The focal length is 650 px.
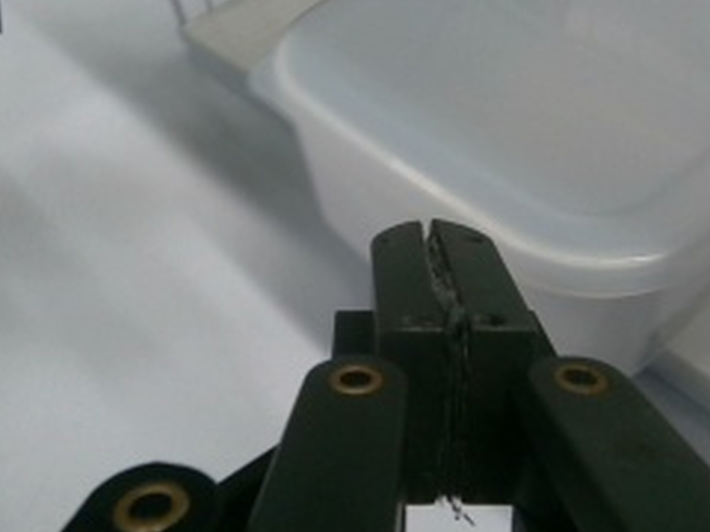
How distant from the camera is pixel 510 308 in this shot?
0.08 m

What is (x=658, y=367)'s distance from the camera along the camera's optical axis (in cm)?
17.9

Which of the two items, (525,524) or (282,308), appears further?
(282,308)

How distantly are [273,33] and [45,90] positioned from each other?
0.391ft

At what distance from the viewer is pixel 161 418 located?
20.0cm

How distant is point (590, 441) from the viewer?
60mm

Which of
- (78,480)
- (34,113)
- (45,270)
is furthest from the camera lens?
(34,113)

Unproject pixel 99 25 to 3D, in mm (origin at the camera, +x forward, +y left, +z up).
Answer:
(348, 139, 132)

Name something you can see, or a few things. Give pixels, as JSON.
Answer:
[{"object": "tub", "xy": [572, 75]}]

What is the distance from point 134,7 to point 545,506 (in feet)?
1.19

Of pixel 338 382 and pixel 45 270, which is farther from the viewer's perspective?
pixel 45 270

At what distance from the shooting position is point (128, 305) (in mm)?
229

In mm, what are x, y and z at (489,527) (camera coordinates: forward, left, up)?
(168, -35, -67)

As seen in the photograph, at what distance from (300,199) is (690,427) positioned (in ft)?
0.50

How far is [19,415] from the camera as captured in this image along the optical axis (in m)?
0.21

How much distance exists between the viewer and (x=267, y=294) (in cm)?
22.3

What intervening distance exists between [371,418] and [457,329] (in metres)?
0.02

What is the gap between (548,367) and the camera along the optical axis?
0.238 ft
